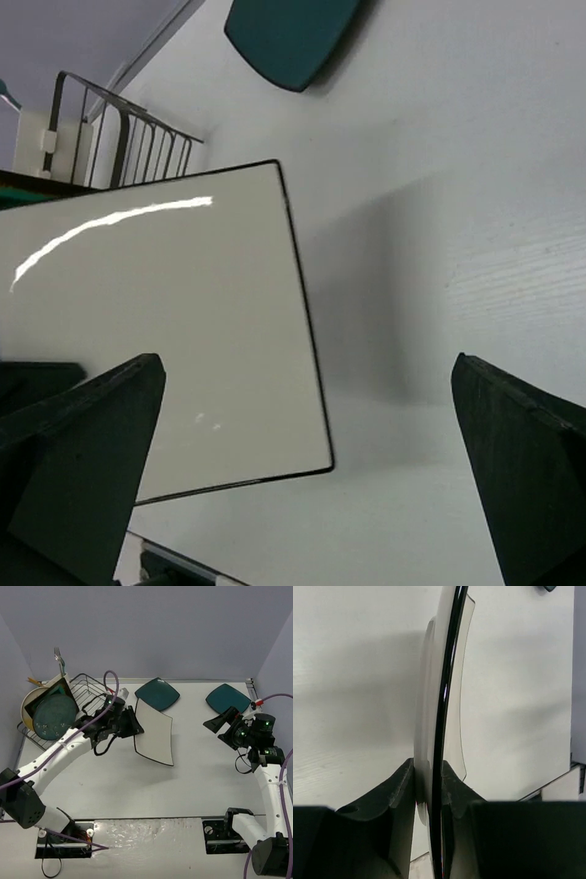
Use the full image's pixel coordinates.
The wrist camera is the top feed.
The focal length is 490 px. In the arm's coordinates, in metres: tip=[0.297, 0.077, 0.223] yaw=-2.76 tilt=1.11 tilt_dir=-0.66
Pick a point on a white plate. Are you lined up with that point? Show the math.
White plate: at (150, 333)
Going straight down, the gripper lands at: (559, 332)
Gap right in the image ≈ -0.197 m
Gap up in the image ≈ 0.001 m
Image right, in the arm's axes = (cos(yaw), sin(yaw)) = (cos(-2.76), sin(-2.76)) = (-0.928, -0.372)
Image up, in the arm's axes = (-sin(yaw), cos(yaw)) = (0.372, -0.928)
Move = gap right × image right + gap up × image up = -0.197 × (-0.928, -0.372) + 0.001 × (0.372, -0.928) = (0.183, 0.072) m
New position = tip + move = (0.297, 0.077) + (0.183, 0.072) = (0.480, 0.149) m
Distance to move = √(0.183² + 0.072²) = 0.197 m
Lined up (within 0.02 m)? 0.197 ≥ 0.02, so no
